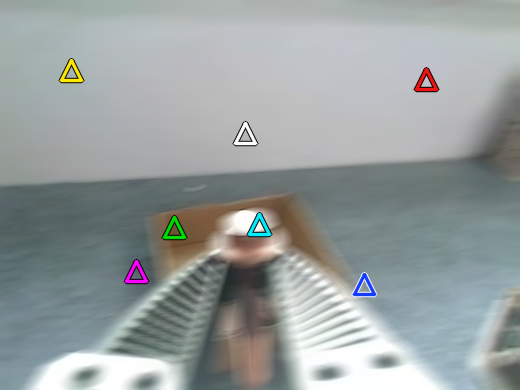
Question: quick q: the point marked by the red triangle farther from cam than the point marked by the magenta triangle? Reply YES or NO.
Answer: YES

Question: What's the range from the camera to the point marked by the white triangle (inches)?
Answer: Seen from the camera, the point marked by the white triangle lies at a depth of 19.4 inches.

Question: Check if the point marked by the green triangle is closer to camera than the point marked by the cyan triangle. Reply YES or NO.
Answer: NO

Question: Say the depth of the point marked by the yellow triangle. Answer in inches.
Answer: From where the picture was taken, the point marked by the yellow triangle is about 15.6 inches away.

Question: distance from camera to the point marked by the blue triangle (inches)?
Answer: From the lens, the point marked by the blue triangle is about 15.3 inches away.

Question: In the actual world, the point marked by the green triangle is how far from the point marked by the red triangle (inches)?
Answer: The distance of the point marked by the green triangle from the point marked by the red triangle is about 15.5 inches.

